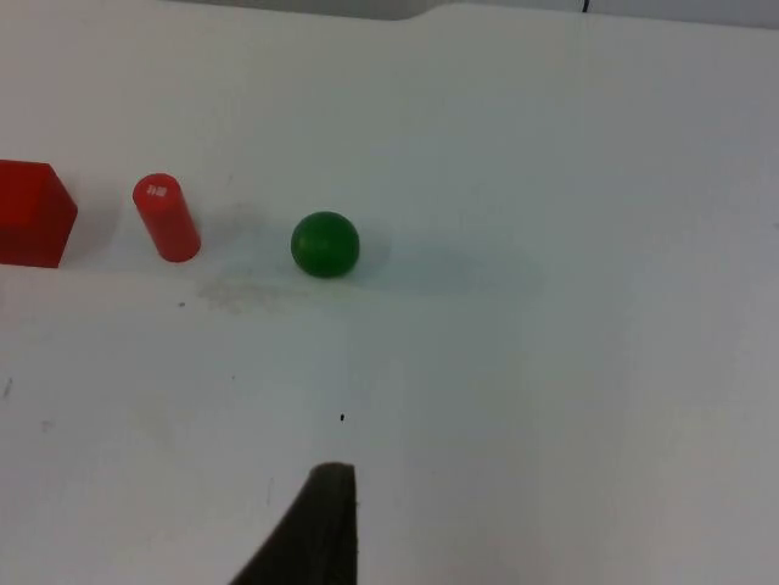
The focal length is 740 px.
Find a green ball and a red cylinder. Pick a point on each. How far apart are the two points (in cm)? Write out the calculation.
Green ball: pixel (325, 243), depth ≈ 46.3 cm
Red cylinder: pixel (166, 218), depth ≈ 45.3 cm
Difference across the image ≈ 9.7 cm
Depth difference = 46.3 − 45.3 = 1.0 cm
Distance = √(difference across the image² + depth difference²) = √(9.7² + 1.0²) = 9.8 cm
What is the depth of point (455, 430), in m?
0.44
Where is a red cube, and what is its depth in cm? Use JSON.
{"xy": [31, 216], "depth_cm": 45.4}
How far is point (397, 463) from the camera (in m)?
0.43
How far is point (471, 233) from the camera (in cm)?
51.1
